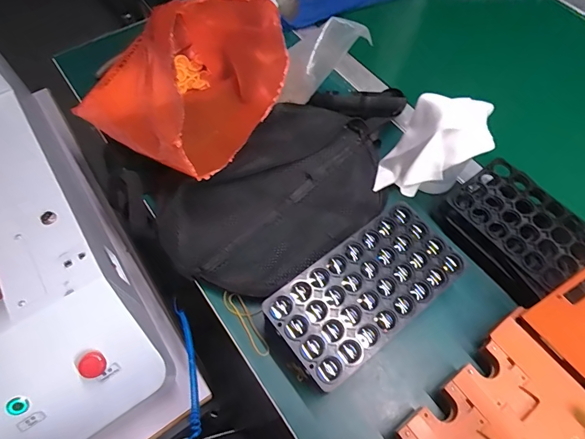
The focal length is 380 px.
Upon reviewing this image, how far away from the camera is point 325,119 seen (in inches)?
19.93

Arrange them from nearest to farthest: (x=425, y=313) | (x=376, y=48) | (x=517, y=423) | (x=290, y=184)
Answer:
(x=517, y=423) → (x=425, y=313) → (x=290, y=184) → (x=376, y=48)

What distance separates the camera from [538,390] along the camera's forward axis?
1.158 ft

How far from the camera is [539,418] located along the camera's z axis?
34.2cm

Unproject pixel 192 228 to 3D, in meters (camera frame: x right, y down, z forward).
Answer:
(-0.113, 0.010, 0.428)

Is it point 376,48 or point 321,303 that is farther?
point 376,48

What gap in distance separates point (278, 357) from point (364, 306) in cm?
10.7

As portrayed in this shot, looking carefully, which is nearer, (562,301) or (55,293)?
(562,301)

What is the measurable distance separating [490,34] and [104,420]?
3.300ft

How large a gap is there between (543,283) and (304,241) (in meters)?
0.256

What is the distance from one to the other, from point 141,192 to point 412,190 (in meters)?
0.337

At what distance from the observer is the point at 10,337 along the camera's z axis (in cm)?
42.3

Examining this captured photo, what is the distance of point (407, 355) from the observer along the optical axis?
0.400 metres

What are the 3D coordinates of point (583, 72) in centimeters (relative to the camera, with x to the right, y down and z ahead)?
(57.9, -29.2, 75.8)

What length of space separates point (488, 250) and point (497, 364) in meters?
0.123

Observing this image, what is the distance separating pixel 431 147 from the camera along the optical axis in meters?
0.414

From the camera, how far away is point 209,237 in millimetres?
436

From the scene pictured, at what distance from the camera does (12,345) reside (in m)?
0.425

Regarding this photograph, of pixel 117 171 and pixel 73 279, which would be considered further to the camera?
pixel 117 171

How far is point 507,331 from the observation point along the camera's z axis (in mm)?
379

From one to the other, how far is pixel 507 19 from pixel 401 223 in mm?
649

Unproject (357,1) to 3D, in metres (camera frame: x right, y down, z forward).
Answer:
(0.115, -0.388, 0.680)

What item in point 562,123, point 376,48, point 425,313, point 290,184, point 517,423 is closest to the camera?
point 517,423
